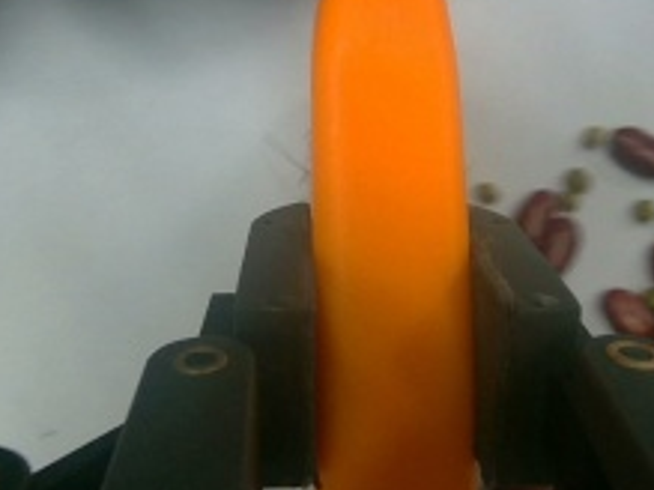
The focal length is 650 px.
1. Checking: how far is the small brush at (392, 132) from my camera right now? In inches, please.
Around 3.0 in
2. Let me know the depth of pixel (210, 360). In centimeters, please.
Around 7.4 cm
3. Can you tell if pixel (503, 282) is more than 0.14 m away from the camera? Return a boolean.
False
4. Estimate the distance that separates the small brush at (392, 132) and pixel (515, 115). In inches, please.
Around 3.5 in
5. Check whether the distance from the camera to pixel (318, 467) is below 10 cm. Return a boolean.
True
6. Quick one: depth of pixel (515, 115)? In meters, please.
Around 0.156 m
